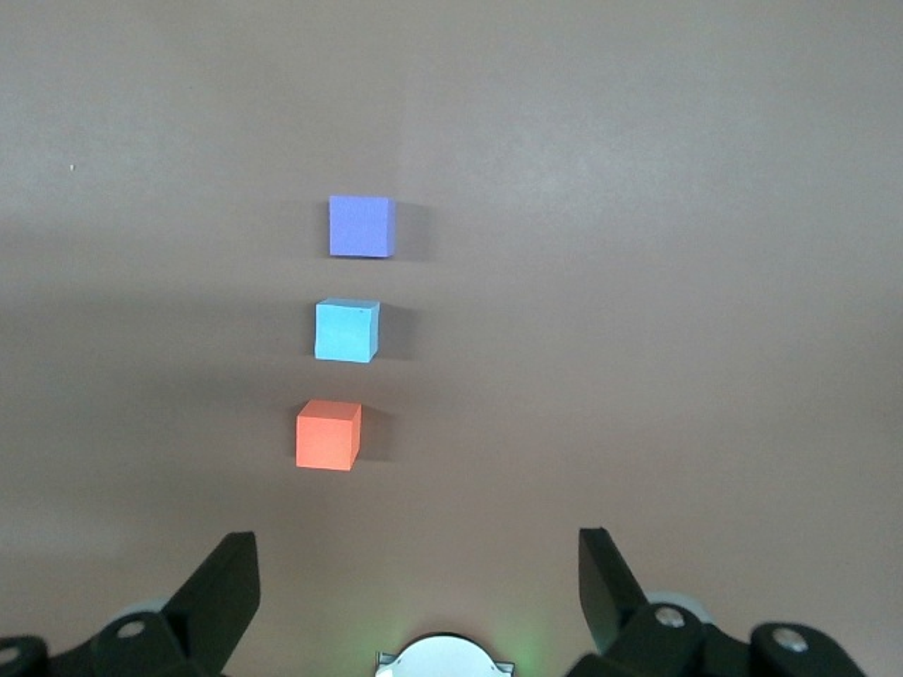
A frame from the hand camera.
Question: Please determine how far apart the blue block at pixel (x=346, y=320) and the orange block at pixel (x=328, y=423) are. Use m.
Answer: 0.120

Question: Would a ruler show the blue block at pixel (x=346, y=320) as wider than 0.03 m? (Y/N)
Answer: Y

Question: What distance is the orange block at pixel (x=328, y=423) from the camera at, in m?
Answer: 0.607

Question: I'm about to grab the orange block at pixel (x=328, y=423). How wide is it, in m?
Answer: 0.069

